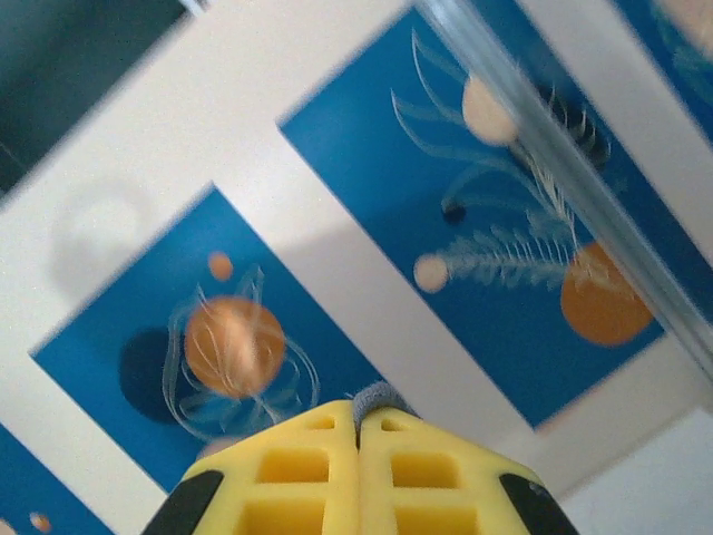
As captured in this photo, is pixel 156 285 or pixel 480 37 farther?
pixel 156 285

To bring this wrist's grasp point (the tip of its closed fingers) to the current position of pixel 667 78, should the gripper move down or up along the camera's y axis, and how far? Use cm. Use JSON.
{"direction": "up", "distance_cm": 19.1}

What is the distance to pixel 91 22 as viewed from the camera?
8.516 ft

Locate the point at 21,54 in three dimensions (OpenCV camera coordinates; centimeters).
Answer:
(-192.2, -123.4, 250.9)

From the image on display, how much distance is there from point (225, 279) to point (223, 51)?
12.71 inches

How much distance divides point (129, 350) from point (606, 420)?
758 mm

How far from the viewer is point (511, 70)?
1.844 ft

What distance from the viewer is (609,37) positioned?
1.266ft

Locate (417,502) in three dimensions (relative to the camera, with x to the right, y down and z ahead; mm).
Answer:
(9, 32, 60)

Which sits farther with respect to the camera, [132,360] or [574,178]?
[132,360]

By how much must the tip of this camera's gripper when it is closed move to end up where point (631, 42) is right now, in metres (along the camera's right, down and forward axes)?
(0.235, -0.225, 0.276)

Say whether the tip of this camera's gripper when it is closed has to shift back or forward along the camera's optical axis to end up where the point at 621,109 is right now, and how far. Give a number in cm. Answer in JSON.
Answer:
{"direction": "forward", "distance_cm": 34.9}

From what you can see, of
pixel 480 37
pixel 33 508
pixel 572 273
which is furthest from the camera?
pixel 33 508

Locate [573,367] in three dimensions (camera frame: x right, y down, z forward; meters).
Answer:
(0.336, 0.153, 0.669)

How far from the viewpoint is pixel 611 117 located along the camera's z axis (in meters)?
0.466

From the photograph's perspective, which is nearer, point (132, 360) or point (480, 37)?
point (480, 37)

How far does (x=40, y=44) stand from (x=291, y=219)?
288.5 centimetres

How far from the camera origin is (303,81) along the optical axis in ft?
1.997

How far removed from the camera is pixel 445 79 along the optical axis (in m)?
0.603

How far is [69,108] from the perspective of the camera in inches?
105.55

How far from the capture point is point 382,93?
0.608 metres

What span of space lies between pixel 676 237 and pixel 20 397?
980mm

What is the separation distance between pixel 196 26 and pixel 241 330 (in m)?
0.439

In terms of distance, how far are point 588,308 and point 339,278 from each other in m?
0.377

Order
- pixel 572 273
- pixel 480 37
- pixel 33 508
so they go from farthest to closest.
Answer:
pixel 33 508 > pixel 572 273 > pixel 480 37

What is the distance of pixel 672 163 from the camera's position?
0.434 meters

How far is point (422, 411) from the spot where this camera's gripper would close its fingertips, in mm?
623
